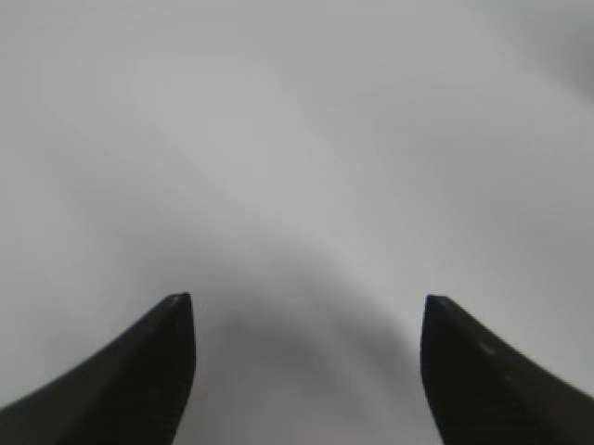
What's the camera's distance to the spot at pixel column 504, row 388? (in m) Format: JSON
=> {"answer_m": 0.076}
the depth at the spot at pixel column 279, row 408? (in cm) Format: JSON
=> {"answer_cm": 17.0}
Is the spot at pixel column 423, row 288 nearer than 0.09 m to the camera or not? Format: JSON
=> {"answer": false}
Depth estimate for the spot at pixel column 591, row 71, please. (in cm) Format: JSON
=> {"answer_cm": 20.3}
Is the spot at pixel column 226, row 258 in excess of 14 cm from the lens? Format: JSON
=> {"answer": true}
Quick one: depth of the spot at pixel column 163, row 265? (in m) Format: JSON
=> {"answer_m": 0.197}
